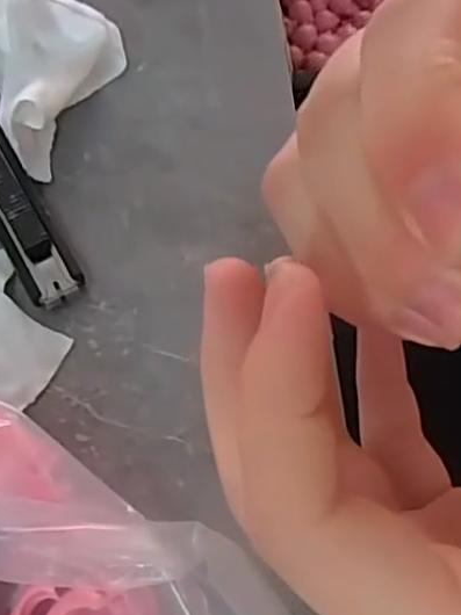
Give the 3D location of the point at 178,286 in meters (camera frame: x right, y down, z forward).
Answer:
(-0.015, -0.006, 0.201)

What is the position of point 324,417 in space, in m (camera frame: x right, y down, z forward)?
(0.014, 0.016, 0.108)

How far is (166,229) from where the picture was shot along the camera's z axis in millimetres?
207

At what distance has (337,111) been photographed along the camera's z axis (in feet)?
0.41

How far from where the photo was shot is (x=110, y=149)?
0.21m

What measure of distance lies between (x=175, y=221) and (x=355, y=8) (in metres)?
0.92

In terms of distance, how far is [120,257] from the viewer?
203 mm

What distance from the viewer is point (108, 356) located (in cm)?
19.2

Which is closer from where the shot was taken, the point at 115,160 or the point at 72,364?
the point at 72,364

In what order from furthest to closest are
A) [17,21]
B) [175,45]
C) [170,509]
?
[175,45]
[17,21]
[170,509]

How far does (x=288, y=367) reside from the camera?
4.24 inches

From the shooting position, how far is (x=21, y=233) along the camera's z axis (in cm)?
19.1

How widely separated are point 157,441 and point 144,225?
2.45 inches

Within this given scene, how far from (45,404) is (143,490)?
1.36 inches

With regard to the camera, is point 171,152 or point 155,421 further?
point 171,152

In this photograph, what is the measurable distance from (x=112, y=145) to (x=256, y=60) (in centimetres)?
5.2

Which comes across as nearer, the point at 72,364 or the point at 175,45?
the point at 72,364

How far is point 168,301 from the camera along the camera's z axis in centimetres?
19.9

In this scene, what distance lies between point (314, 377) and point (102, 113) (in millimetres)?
138

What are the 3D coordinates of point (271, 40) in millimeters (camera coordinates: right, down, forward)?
(12, -81, 231)

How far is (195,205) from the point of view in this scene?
210mm

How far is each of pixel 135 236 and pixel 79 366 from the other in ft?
0.13

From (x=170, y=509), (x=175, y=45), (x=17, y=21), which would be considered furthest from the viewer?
(x=175, y=45)
